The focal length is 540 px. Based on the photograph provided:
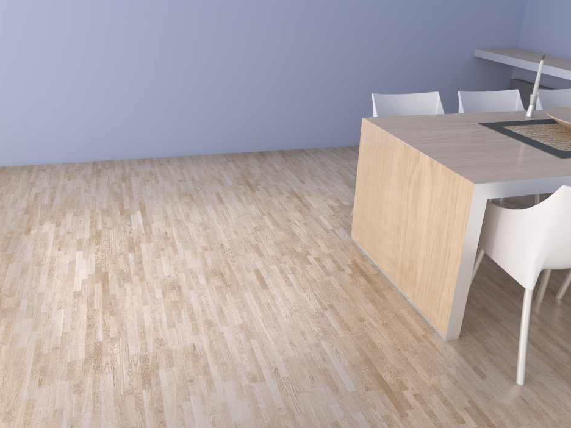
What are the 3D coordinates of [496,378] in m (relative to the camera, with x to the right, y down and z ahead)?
(0.82, 0.64, 2.10)

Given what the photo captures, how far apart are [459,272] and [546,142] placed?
0.87 m

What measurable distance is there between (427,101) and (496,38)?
2133 mm

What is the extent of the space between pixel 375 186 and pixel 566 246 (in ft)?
3.45

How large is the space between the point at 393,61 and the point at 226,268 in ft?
8.98

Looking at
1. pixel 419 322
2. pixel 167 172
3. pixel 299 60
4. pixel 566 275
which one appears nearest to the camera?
pixel 419 322

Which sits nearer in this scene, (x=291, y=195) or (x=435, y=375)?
(x=435, y=375)

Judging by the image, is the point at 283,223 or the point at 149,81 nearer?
the point at 283,223

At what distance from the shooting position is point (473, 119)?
2933 millimetres

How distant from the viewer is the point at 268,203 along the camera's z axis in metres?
3.59

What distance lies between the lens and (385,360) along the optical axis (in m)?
2.17

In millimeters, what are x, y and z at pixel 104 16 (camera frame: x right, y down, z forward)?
(-1287, -1400, 3853)

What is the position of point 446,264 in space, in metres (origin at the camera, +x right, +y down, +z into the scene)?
(0.67, 0.21, 2.24)

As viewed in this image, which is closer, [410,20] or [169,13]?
[169,13]

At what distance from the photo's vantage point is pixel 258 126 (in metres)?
4.53

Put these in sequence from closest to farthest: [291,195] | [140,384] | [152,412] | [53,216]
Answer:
1. [152,412]
2. [140,384]
3. [53,216]
4. [291,195]

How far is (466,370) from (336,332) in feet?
1.80

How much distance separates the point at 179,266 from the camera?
9.20ft

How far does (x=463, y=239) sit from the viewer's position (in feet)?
6.91

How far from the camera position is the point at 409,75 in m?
4.75

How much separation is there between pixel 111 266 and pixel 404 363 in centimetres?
153

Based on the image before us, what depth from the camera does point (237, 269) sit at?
2.80 meters

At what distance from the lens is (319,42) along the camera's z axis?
4393 millimetres
